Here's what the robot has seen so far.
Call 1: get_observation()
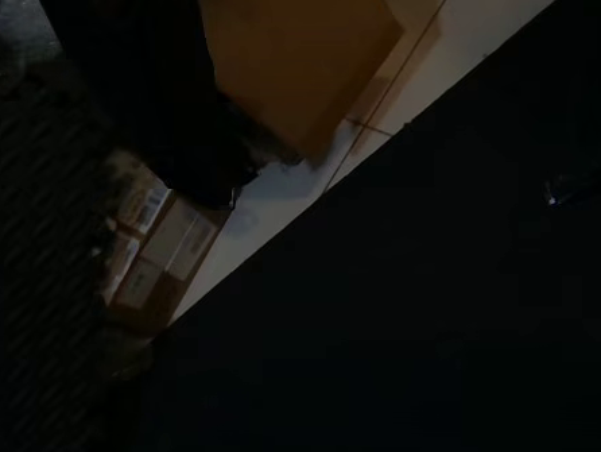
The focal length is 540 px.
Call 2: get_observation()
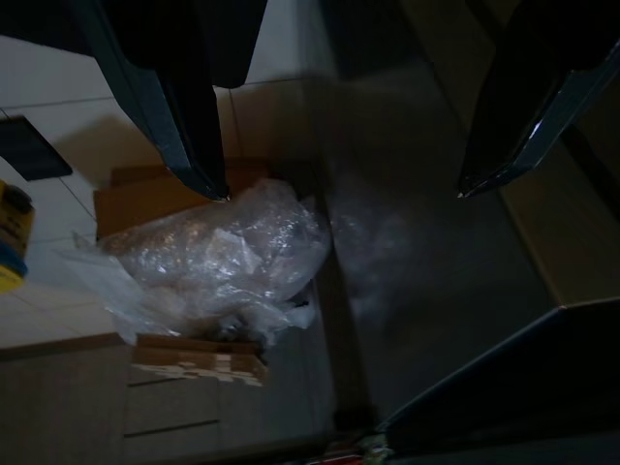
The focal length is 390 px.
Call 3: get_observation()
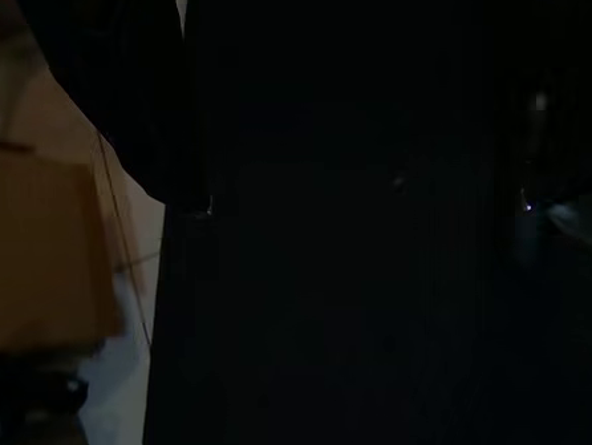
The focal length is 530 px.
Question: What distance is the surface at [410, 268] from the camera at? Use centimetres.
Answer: 63.9

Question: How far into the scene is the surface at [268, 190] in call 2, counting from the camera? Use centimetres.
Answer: 96.2

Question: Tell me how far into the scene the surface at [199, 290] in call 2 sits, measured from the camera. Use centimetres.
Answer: 100.6

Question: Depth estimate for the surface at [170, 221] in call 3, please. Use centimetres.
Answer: 76.8

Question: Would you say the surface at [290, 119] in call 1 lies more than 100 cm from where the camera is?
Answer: no

